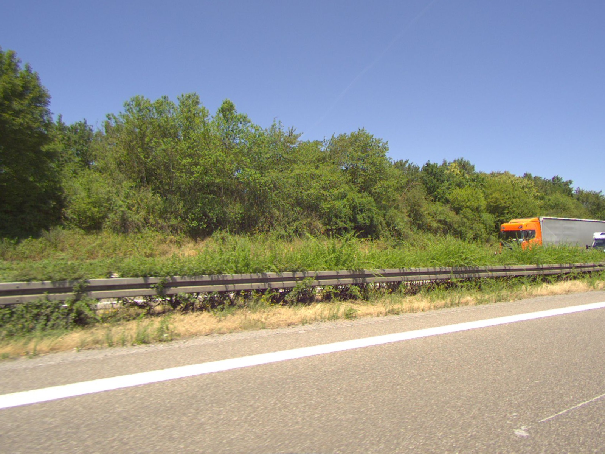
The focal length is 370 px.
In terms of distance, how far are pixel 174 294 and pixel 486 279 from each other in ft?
28.3

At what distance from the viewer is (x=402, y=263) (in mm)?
9069

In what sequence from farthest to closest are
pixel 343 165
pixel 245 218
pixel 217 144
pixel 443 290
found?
pixel 343 165 → pixel 245 218 → pixel 217 144 → pixel 443 290

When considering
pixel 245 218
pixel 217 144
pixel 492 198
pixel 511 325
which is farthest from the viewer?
pixel 492 198

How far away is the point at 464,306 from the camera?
7892mm

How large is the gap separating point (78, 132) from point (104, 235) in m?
19.8

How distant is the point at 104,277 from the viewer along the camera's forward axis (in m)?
5.83

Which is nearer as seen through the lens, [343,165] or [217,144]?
[217,144]

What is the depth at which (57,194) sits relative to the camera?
84.6ft

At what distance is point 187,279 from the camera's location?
654 centimetres

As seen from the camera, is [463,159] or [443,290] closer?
[443,290]

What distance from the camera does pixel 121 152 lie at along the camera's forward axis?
32340 mm

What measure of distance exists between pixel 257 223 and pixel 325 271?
24743mm

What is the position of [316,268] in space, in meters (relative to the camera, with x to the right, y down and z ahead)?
(0.30, 0.84, 7.90)

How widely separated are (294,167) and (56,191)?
1873cm

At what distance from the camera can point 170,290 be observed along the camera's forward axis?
6.41 m

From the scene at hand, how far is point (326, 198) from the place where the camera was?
3775 cm

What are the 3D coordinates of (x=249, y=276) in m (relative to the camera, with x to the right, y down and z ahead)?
(-1.03, 0.92, 7.14)

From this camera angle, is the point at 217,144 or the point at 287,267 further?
the point at 217,144

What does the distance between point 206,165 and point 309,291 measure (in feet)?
93.5

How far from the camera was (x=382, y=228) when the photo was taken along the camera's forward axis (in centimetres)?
3970

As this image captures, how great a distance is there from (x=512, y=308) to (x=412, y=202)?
3818cm

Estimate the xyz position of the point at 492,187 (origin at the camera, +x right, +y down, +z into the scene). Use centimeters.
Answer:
(2658, -529, 5247)
